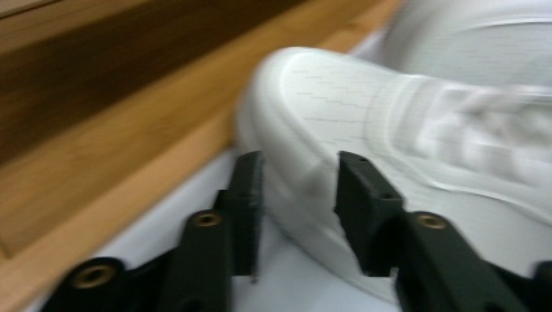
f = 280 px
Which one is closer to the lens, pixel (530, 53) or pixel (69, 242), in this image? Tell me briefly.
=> Pixel (69, 242) is nearer.
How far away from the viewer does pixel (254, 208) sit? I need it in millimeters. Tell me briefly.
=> Roughly 74mm from the viewpoint.
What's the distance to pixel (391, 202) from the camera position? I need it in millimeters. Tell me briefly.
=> It's about 73mm away.
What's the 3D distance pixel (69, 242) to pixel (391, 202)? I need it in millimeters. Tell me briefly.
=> Roughly 145mm in a straight line.
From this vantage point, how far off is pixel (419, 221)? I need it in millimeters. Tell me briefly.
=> I'd estimate 69mm.
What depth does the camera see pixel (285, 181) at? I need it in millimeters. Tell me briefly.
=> About 133mm from the camera.
